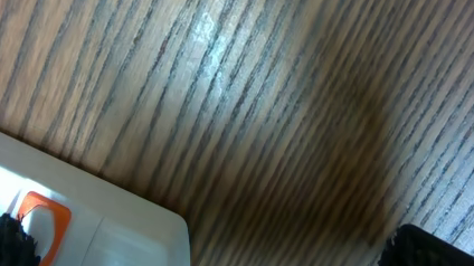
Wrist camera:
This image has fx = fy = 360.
Input: How far forward, along the gripper's axis, is the orange-red switch at (43,220) from the tips of the jaws? Measure in inches.
Output: 0.3 inches.
Input: Am I to the right of the orange-red switch at (43,220), meaning I should slide left? Answer yes or no.
Output: Yes.
